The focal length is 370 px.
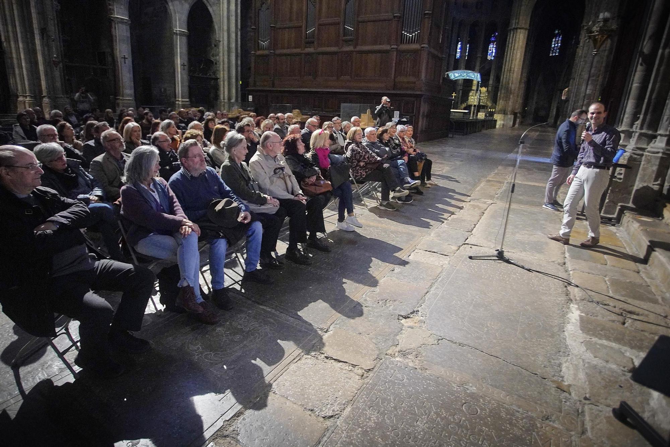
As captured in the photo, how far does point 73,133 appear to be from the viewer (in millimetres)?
5301

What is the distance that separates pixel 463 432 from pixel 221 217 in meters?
2.23

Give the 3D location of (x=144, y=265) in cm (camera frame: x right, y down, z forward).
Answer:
(-148, 32, 288)

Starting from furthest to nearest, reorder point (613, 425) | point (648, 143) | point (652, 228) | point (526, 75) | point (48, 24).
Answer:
1. point (526, 75)
2. point (48, 24)
3. point (648, 143)
4. point (652, 228)
5. point (613, 425)

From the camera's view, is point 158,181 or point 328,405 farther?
point 158,181

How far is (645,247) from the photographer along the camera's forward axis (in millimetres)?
4406

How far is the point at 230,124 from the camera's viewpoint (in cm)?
890

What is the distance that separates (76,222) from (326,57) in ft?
46.4

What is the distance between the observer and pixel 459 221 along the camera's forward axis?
562 cm

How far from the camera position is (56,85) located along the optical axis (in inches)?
510

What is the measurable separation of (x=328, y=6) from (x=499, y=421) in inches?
606

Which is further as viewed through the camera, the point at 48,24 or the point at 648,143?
the point at 48,24

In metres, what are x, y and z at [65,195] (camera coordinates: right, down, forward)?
(-2.56, -0.26, 3.53)

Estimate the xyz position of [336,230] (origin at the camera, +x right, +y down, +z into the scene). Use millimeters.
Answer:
(25, 90, 4980)

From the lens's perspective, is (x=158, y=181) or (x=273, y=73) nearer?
(x=158, y=181)

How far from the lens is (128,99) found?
14953mm

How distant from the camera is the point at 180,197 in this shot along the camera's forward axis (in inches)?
124

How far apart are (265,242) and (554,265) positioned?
10.4 ft

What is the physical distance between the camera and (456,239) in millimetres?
4875

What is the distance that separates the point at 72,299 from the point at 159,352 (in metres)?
0.64

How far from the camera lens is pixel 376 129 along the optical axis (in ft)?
20.6

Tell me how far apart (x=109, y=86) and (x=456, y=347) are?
19.6 m

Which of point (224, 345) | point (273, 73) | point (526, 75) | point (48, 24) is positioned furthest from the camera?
point (526, 75)
